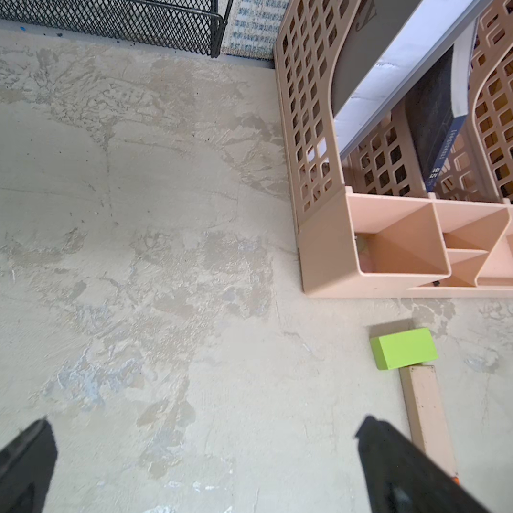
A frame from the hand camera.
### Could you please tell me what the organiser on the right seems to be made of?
Light pink plastic

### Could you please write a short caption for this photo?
A robot gripper hovers over a worn tabletop with a desk organiser and small blocks.

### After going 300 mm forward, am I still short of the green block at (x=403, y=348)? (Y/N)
N

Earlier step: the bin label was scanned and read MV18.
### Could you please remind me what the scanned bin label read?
MV18

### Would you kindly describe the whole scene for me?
A pale, scuffed surface fills most of the view, with two dark gripper fingers at the bottom edge. On the right, a light pink organiser with latticed sides holds upright items, including a dark blue book, and a bright green block and a beige block lie in front of it. Part of a black mesh container is visible at the top left.

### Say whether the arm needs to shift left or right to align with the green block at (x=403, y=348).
right

